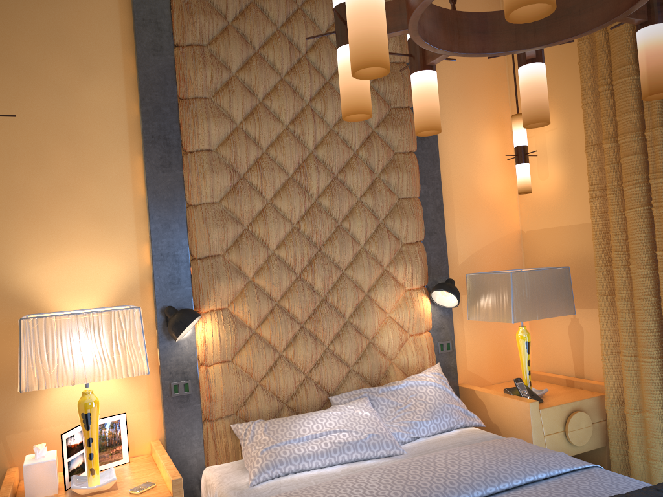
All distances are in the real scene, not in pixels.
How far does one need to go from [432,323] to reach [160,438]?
1805mm

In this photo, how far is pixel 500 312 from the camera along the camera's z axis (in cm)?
341

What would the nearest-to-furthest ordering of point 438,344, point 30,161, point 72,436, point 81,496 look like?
point 81,496, point 72,436, point 30,161, point 438,344

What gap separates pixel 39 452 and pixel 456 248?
8.94 ft

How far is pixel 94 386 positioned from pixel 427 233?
2.19 metres

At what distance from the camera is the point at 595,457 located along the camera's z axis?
3.54 meters

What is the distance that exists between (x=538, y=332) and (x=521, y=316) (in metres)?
0.86

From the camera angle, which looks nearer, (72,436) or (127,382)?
(72,436)

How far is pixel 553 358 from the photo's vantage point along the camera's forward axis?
398 cm

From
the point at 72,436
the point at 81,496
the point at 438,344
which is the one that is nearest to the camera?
the point at 81,496

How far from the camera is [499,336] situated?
4.05 metres

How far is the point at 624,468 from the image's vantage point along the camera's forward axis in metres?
3.32

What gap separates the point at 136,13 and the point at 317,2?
1.06m

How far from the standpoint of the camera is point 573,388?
370 cm

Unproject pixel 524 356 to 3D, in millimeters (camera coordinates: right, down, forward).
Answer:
(1199, 598, 3561)

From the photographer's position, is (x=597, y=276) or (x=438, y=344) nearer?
(x=597, y=276)

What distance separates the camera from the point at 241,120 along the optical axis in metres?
3.27

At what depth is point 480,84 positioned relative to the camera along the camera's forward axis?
4088 millimetres

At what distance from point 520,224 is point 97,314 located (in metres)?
2.98

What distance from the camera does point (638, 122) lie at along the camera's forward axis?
10.1 feet

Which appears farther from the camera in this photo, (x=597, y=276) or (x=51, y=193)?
(x=597, y=276)

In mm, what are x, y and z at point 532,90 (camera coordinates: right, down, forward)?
(660, -557, 1885)

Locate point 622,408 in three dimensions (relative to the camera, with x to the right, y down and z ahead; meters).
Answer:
(1.68, 0.85, 3.31)
